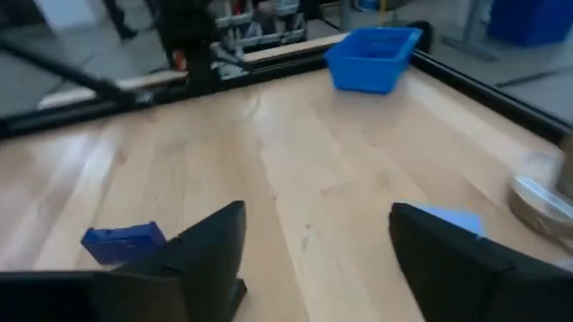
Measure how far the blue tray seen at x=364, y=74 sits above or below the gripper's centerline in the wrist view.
Up 1.1 in
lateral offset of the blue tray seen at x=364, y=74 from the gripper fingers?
Right 4.0 in
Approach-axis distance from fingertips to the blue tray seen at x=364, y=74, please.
~13.9 in
